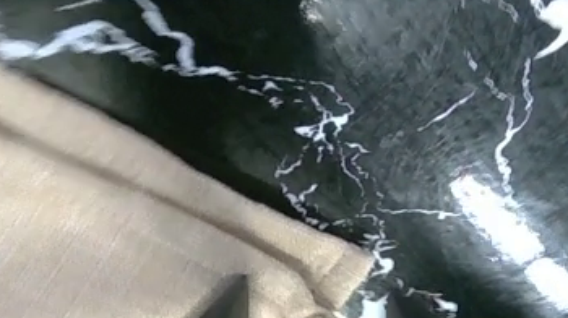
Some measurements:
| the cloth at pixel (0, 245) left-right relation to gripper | Left |
